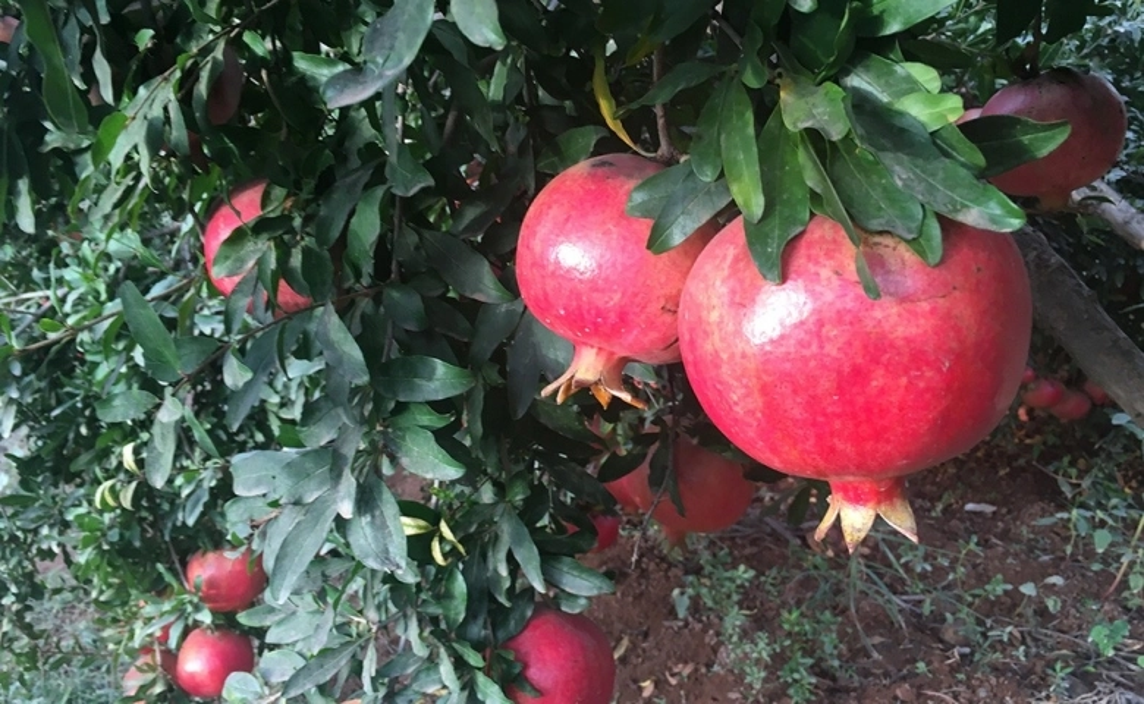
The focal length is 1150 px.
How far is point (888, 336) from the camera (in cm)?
30.4
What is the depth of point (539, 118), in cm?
48.6
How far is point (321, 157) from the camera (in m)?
0.499
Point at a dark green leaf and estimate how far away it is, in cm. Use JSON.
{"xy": [778, 200], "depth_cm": 32.3}
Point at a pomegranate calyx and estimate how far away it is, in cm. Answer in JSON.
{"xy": [867, 509], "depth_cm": 34.7}
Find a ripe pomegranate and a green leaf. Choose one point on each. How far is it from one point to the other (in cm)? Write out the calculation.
Ripe pomegranate: pixel (858, 357), depth ≈ 30.5 cm
Green leaf: pixel (929, 169), depth ≈ 30.8 cm
Gap across the image ≈ 5.4 cm
Depth gap = 30.8 − 30.5 = 0.3 cm
Straight-line distance = √(gap across the image² + depth gap²) = √(5.4² + 0.3²) = 5.4 cm
